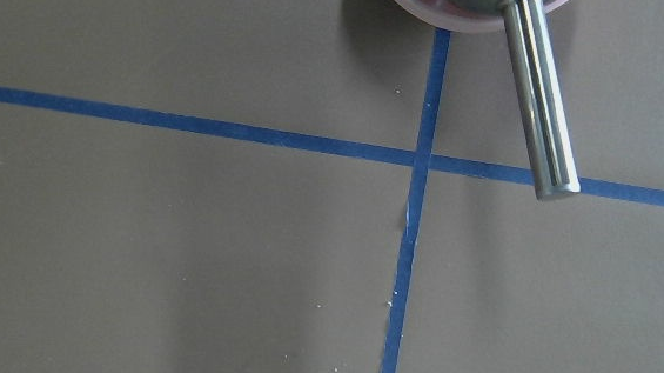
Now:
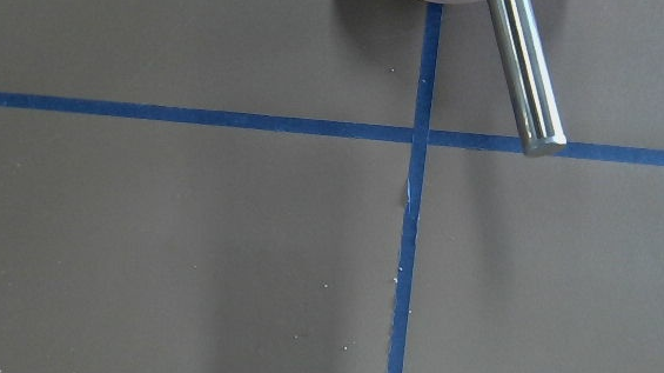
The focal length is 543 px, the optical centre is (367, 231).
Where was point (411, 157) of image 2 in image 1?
[412, 180]
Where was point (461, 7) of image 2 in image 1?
[470, 36]
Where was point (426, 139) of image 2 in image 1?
[427, 163]
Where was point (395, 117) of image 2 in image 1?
[398, 139]
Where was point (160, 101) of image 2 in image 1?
[155, 107]
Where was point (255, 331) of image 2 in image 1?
[244, 348]
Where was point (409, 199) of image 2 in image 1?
[407, 223]
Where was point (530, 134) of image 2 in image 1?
[545, 180]
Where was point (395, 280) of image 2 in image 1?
[389, 304]
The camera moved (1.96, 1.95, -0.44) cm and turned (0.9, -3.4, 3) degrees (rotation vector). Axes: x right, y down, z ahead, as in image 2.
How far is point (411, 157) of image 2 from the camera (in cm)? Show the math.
Same point in image 1: (412, 180)
Lens distortion: small
Without the rotation = (412, 180) rotated by (-0.9, 3.4, -3) degrees = (442, 185)
Disparity in x = 442 - 411 = 31 px
Pixels from centre = 442 - 367 = 75 px
Depth = (focal length × move right - pixels from centre × move ahead) / disparity = (543 × 1.96 - 75 × (-0.44)) / 31 = (1064.28 - (-33)) / 31 = 1097.28 / 31 = 35.4 cm
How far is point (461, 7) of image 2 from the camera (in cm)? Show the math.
Same point in image 1: (470, 36)
Lens distortion: small
Without the rotation = (470, 36) rotated by (-0.9, 3.4, -3) degrees = (493, 37)
Disparity in x = 493 - 461 = 32 px
Pixels from centre = 493 - 367 = 126 px
Depth = (focal length × move right - pixels from centre × move ahead) / disparity = (543 × 1.96 - 126 × (-0.44)) / 32 = (1064.28 - (-55.44)) / 32 = 1119.72 / 32 = 35.0 cm
